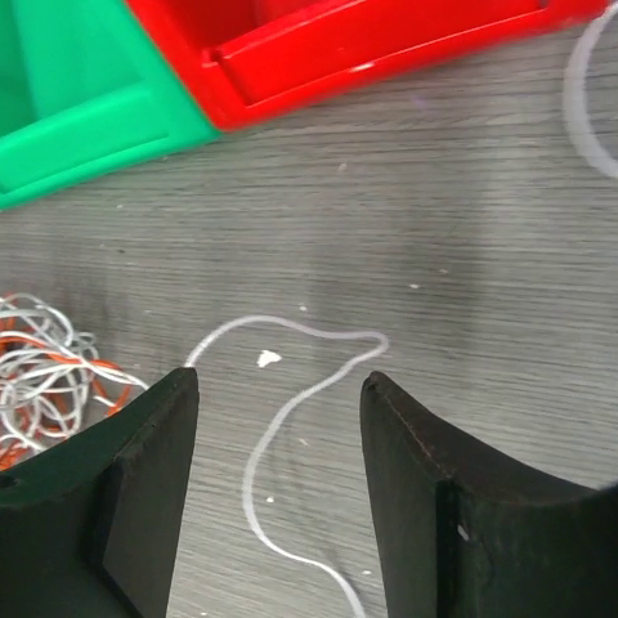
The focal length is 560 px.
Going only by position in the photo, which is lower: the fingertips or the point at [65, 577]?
The point at [65, 577].
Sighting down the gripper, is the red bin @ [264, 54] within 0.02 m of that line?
no
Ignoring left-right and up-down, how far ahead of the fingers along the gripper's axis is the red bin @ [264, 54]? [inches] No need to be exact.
Approximately 3 in.
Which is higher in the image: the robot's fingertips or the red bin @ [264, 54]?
The red bin @ [264, 54].
